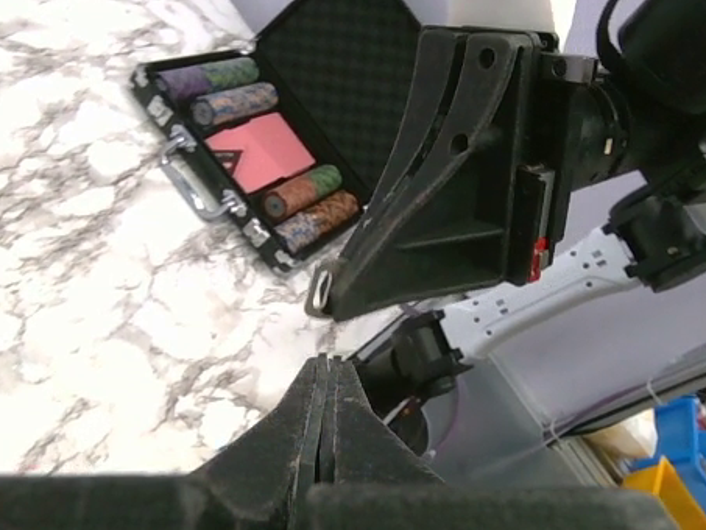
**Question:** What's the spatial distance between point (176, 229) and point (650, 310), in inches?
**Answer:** ~25.2 inches

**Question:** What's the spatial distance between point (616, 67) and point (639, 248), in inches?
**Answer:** ~13.1 inches

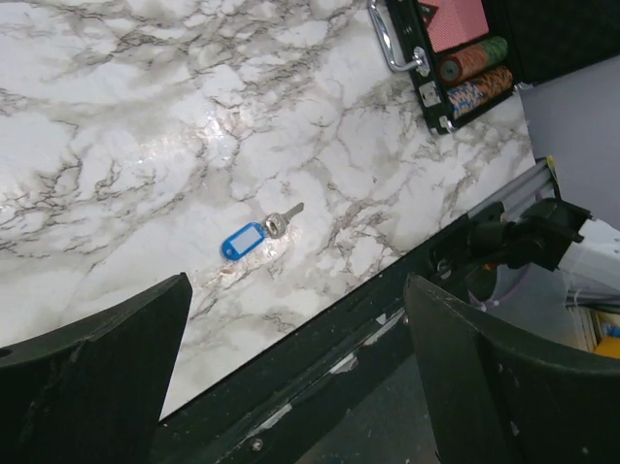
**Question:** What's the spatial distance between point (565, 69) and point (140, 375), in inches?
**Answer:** ~28.4 inches

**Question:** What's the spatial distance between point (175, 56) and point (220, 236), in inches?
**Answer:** ~6.5 inches

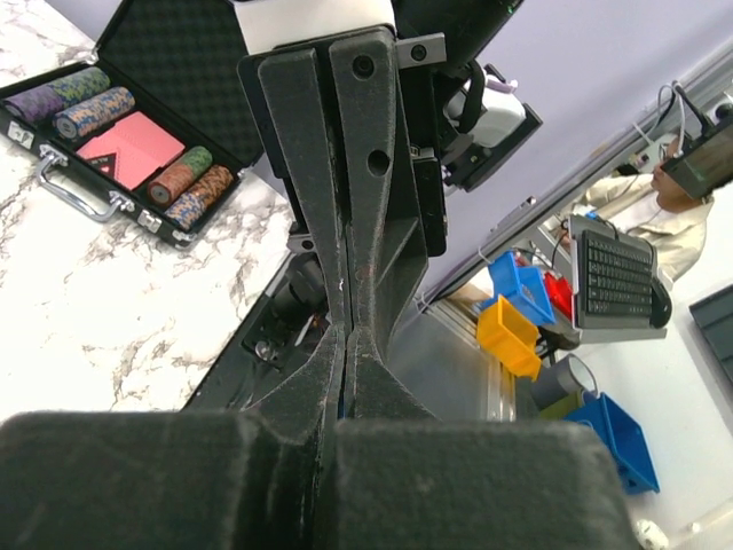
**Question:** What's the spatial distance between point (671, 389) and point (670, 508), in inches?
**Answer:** ~23.7 inches

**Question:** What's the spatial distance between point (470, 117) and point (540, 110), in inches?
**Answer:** ~20.3 inches

